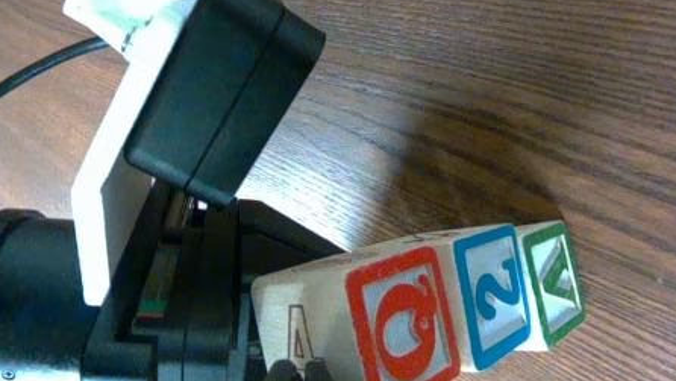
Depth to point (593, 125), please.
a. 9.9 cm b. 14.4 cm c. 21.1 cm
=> b.
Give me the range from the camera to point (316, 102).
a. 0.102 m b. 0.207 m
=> b.
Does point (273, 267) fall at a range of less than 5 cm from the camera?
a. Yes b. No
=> b.
